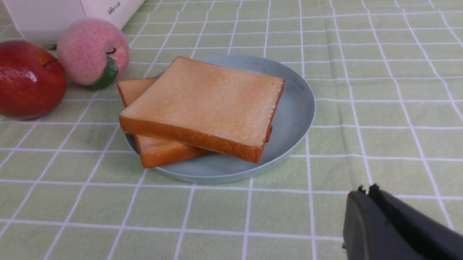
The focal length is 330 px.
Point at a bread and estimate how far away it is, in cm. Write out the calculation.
Position in the image: (206, 107)
Endpoints: (145, 91), (271, 121)
Span in the image = sqrt((271 - 145)^2 + (121 - 91)^2) = 130 px
Actual span: about 11.5 cm
Distance from the camera = focal length * actual span / span in the image = 330 * 11.5 / 130 = 29.2 cm
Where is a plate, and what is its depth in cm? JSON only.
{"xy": [212, 169], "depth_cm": 28.6}
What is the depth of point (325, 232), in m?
0.238
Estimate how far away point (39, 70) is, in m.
0.335
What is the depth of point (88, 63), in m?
0.353
